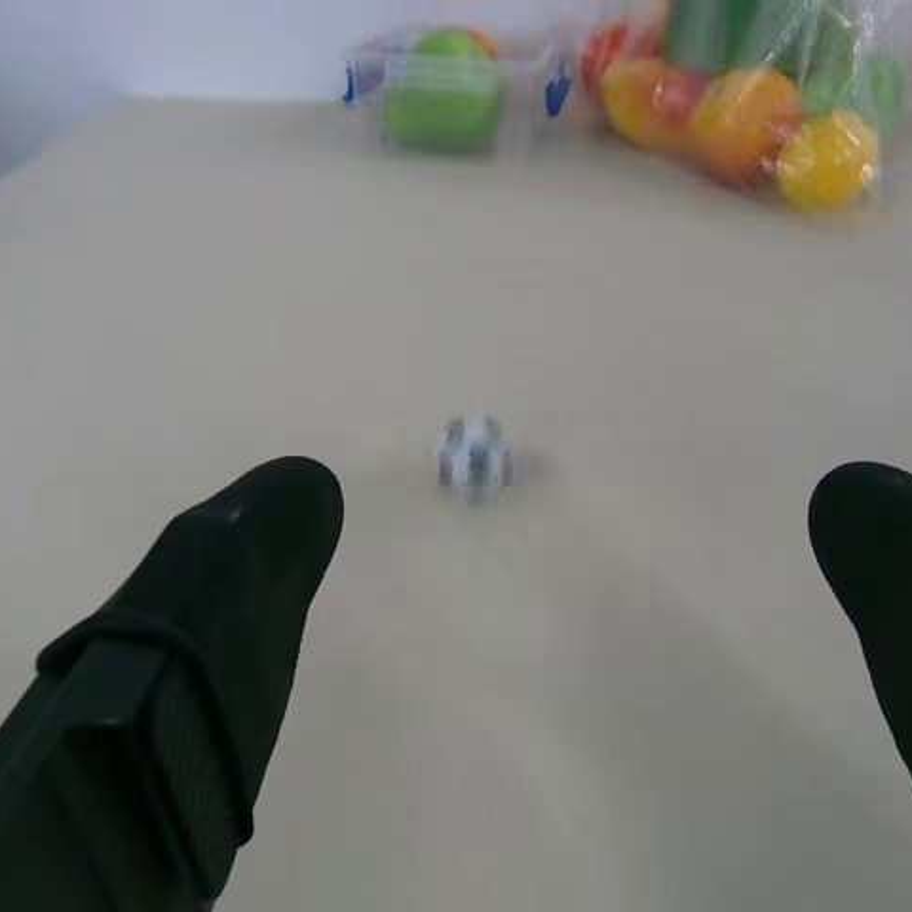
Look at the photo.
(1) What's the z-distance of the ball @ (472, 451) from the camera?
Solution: 22.8 centimeters
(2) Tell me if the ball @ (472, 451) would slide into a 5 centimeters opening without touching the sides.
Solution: yes
